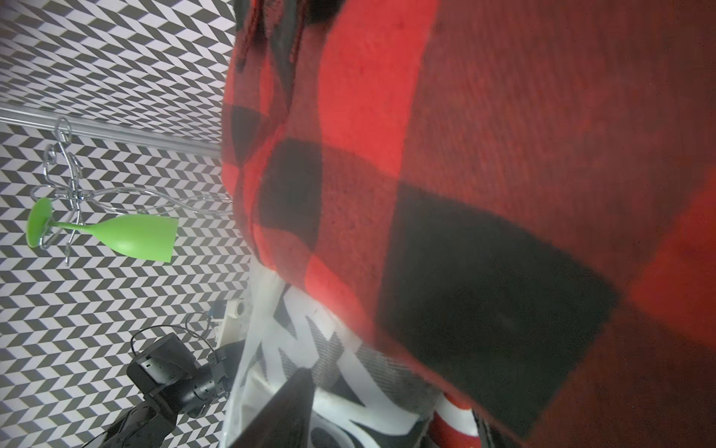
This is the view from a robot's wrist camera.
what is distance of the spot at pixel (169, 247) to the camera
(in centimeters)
45.6 cm from the camera.
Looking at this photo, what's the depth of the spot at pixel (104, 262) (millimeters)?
Approximately 580 mm.
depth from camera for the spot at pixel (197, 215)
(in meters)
That's 0.700 m.
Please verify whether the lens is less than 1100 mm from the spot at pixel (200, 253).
Yes
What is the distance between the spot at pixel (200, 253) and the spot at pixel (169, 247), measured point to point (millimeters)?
About 269 mm.
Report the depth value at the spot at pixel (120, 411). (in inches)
About 23.5 in.
